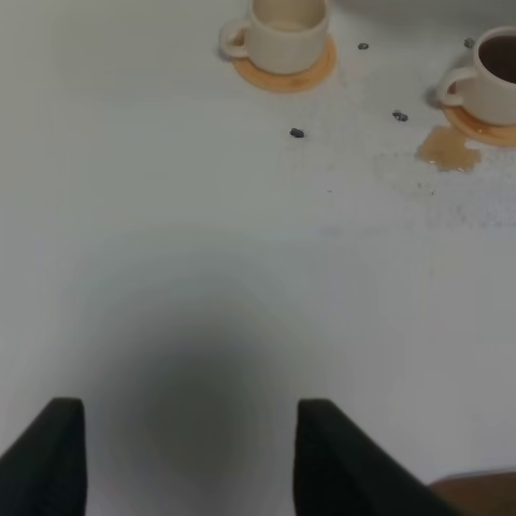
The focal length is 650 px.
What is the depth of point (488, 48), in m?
0.423
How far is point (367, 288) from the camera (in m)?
0.379
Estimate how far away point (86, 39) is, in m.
0.484
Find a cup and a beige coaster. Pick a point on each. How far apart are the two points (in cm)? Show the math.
Cup: pixel (285, 31), depth ~ 46.7 cm
Beige coaster: pixel (302, 81), depth ~ 45.8 cm
Gap in the image plane ~ 3.9 cm
Depth gap = 46.7 - 45.8 = 0.9 cm
Straight-line distance = sqrt(gap in the image plane**2 + depth gap**2) = sqrt(3.9**2 + 0.9**2) = 4.0 cm
